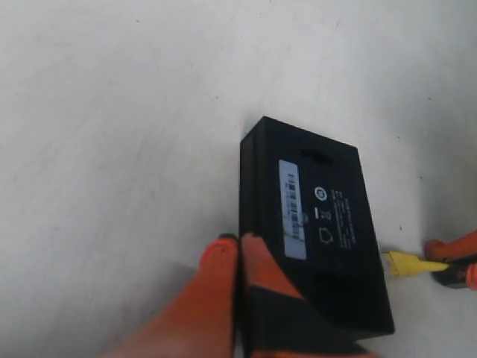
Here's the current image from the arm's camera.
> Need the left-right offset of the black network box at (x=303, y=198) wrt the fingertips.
Right: 0.9 inches
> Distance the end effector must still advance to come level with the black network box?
Approximately 1.1 inches
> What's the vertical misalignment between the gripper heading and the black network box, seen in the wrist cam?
Up: 0.4 inches
